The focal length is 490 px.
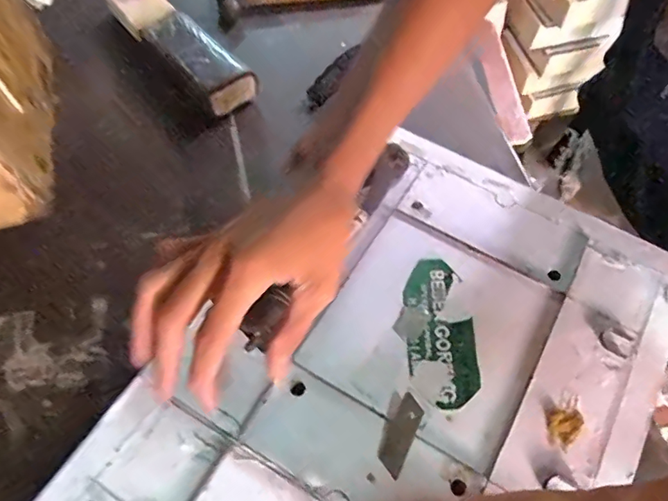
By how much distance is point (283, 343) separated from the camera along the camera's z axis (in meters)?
0.308

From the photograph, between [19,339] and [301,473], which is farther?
[19,339]

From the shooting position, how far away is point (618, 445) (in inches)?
13.22

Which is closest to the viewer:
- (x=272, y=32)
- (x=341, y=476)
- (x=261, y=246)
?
(x=261, y=246)

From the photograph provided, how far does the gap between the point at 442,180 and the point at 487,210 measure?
50 mm

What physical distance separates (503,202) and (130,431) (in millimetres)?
351

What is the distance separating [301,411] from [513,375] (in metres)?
0.159

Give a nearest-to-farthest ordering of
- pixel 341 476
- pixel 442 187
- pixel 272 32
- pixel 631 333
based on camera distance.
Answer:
1. pixel 341 476
2. pixel 631 333
3. pixel 442 187
4. pixel 272 32

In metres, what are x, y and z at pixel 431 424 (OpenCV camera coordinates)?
(0.070, 0.124, 0.343)

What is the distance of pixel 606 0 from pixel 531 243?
974 millimetres

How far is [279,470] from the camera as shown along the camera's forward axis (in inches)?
13.22

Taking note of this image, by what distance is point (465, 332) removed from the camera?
37.9 cm

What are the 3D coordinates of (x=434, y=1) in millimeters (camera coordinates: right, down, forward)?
(68, -165, 329)

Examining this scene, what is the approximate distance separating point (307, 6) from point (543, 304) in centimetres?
44.2

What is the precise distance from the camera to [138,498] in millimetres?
328

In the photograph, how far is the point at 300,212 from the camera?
0.288 m

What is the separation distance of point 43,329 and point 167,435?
0.484ft

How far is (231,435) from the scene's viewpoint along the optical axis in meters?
0.345

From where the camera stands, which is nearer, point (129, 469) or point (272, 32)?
point (129, 469)

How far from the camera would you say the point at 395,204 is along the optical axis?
0.439 metres

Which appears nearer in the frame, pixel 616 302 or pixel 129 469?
pixel 129 469

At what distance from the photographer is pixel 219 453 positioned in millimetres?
340

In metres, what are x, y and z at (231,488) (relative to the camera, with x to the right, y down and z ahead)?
(-0.067, 0.158, 0.330)
